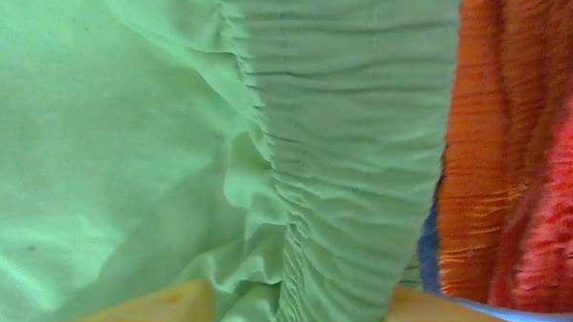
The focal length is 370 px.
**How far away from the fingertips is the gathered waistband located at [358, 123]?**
about 4.9 centimetres

